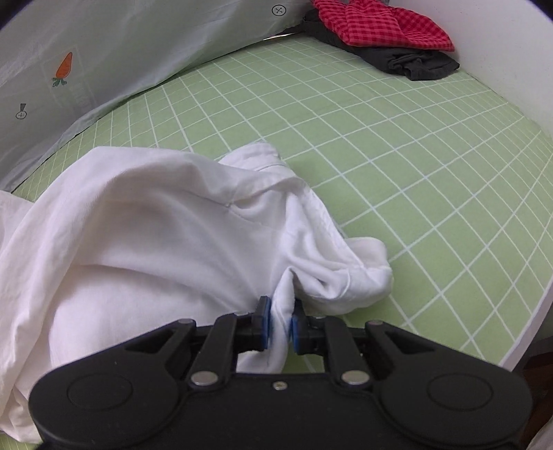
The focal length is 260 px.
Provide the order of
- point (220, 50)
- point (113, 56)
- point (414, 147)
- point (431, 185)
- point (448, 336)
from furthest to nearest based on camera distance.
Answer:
point (220, 50) > point (113, 56) > point (414, 147) > point (431, 185) > point (448, 336)

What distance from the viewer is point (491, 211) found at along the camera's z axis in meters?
0.206

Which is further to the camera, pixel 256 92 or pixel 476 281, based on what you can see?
pixel 256 92

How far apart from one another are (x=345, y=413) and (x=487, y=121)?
45.1cm

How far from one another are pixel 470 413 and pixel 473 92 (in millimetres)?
532

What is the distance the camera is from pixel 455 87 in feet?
1.089

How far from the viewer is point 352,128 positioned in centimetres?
27.5

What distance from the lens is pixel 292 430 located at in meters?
0.041

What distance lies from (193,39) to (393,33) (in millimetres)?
365

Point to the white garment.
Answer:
(145, 235)

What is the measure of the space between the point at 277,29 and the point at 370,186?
44.7 centimetres

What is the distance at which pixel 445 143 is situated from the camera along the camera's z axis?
25.6 cm

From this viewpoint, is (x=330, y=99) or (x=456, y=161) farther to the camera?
(x=330, y=99)

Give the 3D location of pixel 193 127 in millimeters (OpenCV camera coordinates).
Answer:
(-118, -150, 306)

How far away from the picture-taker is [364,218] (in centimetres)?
21.4

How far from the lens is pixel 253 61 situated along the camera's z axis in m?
0.403

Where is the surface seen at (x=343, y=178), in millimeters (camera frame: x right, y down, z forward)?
(58, -59, 237)

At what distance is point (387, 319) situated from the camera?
17.2 cm
